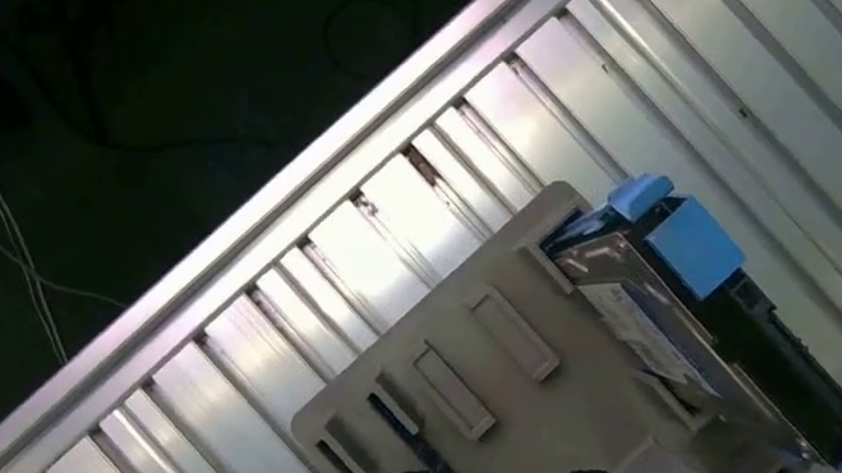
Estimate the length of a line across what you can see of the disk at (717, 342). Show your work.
Real span ≈ 10.8 cm
Edges: (605, 204), (813, 460)
Span in pixels = sqrt((813 - 605)^2 + (460 - 204)^2) = 330 px
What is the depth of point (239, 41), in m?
1.18
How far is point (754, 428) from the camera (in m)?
0.22
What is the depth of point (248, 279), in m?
0.34
